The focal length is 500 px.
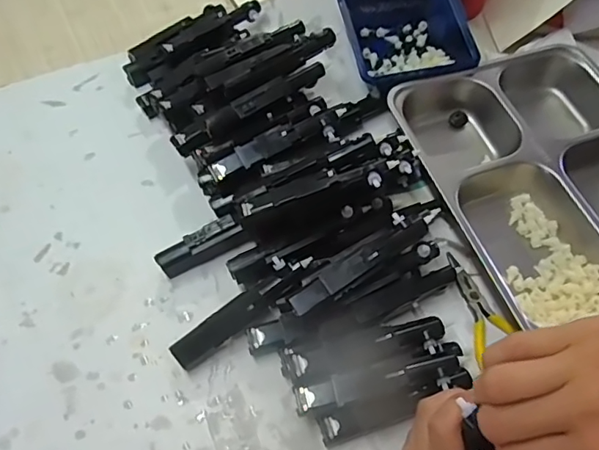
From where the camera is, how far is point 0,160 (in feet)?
1.68

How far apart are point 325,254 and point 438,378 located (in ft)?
0.42

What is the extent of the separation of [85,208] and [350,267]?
0.877 feet

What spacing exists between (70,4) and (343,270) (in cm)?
49.2

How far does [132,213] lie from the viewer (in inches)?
18.83

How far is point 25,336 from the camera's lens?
419 millimetres

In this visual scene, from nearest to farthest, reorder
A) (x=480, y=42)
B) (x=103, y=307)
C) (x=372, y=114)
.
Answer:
1. (x=103, y=307)
2. (x=372, y=114)
3. (x=480, y=42)

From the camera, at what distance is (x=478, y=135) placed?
495 millimetres

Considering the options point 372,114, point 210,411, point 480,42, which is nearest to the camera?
point 210,411

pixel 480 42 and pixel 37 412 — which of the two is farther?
pixel 480 42

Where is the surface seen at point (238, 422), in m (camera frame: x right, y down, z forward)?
(-0.045, 0.149, 0.374)

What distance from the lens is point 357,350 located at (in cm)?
36.0

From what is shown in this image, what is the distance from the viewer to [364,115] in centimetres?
50.0

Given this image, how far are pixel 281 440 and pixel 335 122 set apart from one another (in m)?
0.26

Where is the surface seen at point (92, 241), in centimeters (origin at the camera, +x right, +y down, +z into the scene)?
(-18.5, 1.6, 46.3)

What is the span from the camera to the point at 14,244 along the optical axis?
460 millimetres

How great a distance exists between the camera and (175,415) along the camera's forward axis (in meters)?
0.38

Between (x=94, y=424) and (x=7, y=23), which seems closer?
(x=94, y=424)

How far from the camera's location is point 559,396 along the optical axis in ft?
0.65

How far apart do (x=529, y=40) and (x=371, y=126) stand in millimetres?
211

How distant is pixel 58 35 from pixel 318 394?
0.50m

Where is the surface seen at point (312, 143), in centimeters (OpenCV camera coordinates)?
(1.2, -6.9, 43.9)

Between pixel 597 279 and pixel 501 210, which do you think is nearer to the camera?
pixel 597 279
